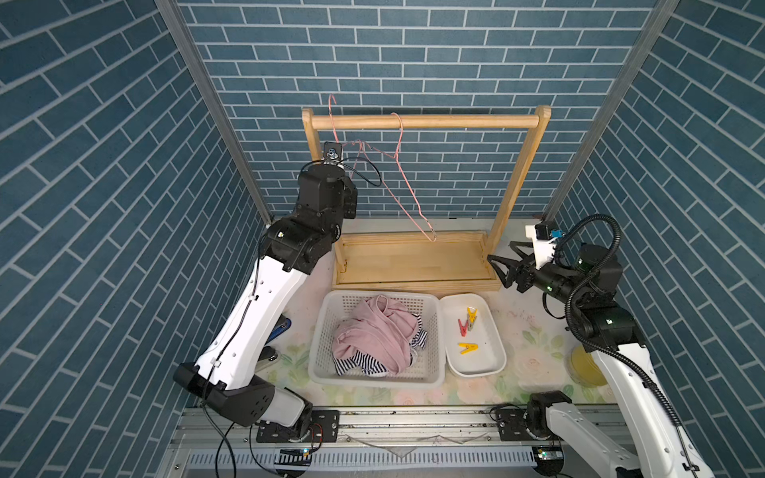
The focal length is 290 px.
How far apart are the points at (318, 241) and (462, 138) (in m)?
0.737
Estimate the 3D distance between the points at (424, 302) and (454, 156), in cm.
52.7
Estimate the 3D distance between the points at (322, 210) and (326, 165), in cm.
7.7
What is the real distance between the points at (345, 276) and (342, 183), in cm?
63.6
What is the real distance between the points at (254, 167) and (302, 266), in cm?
81.4
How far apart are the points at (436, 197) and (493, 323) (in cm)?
55.0
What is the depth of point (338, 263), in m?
1.011
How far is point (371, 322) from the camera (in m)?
0.815
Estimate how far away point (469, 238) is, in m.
1.131
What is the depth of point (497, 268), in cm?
63.8
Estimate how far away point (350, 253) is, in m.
1.124
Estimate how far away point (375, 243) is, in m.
1.118
